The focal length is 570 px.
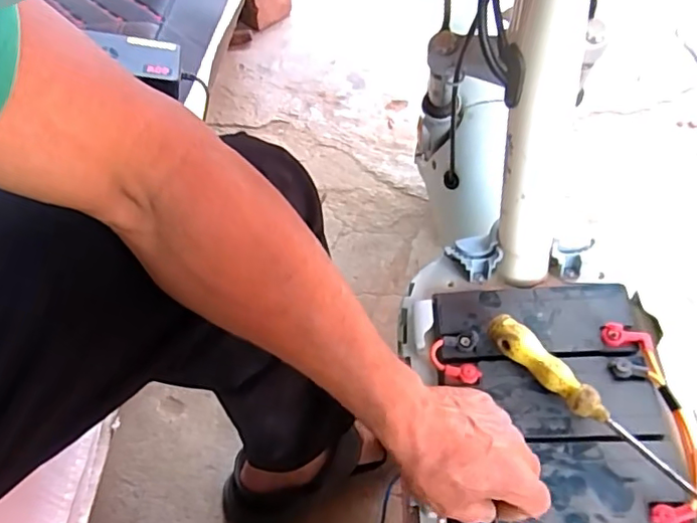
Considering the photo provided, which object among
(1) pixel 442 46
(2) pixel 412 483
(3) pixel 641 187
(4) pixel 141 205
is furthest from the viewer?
(3) pixel 641 187

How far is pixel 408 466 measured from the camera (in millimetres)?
395

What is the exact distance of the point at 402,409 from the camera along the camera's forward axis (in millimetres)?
380

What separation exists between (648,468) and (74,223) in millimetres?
468

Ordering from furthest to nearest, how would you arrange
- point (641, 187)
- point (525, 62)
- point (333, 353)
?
point (641, 187) → point (525, 62) → point (333, 353)

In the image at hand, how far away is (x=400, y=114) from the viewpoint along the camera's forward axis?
1198mm

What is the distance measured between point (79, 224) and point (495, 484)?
1.073ft

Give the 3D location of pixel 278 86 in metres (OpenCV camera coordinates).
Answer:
(-0.157, -0.384, 1.257)

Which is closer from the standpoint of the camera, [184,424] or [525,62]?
[525,62]

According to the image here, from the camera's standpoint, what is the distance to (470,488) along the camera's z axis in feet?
1.289

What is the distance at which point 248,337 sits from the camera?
362 mm

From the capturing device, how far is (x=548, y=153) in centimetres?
51.7

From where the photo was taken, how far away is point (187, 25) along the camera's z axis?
2.730ft

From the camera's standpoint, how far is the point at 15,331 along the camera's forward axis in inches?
14.71

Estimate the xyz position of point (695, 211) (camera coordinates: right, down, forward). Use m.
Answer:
(0.621, -0.089, 1.066)

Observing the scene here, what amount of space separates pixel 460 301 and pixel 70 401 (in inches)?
14.34

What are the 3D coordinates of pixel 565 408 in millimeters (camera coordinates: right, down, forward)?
(185, 126, 502)

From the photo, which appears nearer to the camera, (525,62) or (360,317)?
(360,317)

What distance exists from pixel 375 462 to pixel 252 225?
0.515m

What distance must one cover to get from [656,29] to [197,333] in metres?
1.329

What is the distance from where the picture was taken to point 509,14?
52.7 cm

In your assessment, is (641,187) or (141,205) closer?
(141,205)

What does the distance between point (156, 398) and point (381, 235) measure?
0.460 meters
